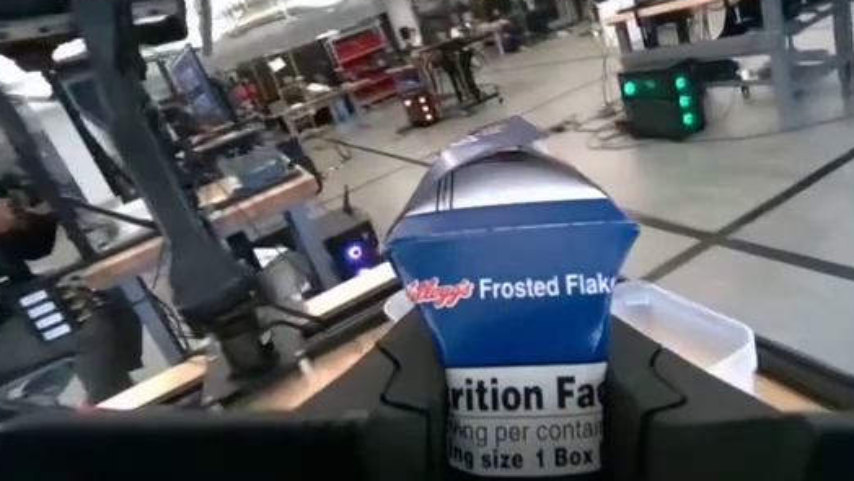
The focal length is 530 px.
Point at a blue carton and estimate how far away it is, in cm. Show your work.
Location: (510, 238)
Endpoints: (412, 301), (609, 330)
Apparent size = sqrt((609 - 412)**2 + (330 - 301)**2) = 199 px
Actual size ~ 2.7 cm
Distance from the camera = focal length * actual size / apparent size = 530 * 2.7 / 199 = 7.2 cm
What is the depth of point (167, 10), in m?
0.347
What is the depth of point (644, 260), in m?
2.244
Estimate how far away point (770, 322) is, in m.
1.642
